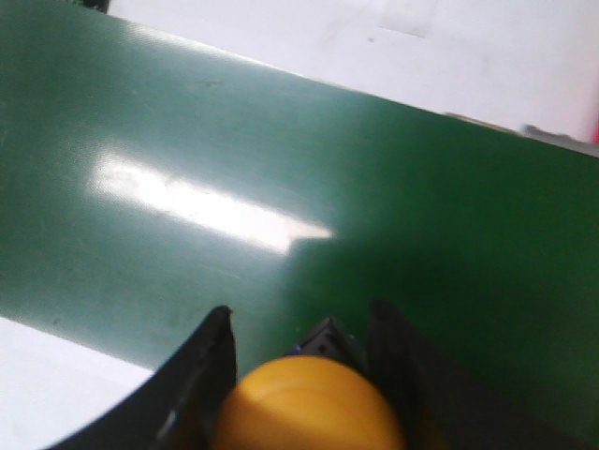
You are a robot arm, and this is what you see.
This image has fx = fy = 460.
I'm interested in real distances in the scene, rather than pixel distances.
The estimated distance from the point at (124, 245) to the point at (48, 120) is 6.8 centimetres.
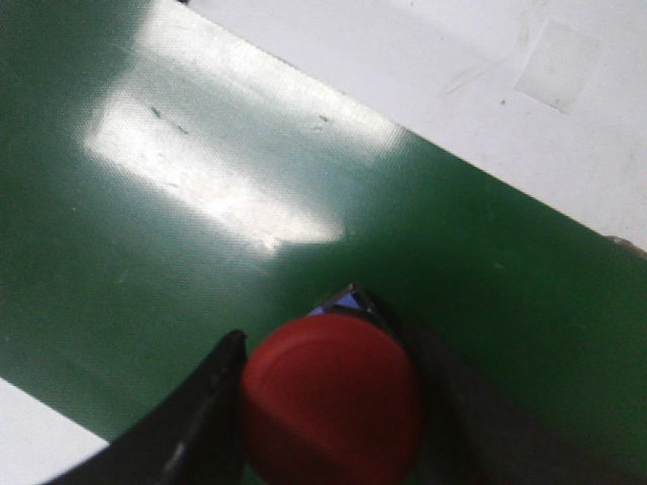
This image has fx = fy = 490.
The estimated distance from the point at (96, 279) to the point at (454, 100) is 17.9 centimetres.
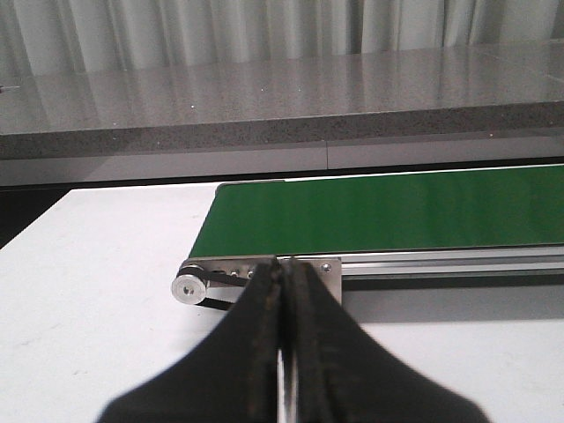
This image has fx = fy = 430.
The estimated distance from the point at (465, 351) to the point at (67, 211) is 54.2 centimetres.
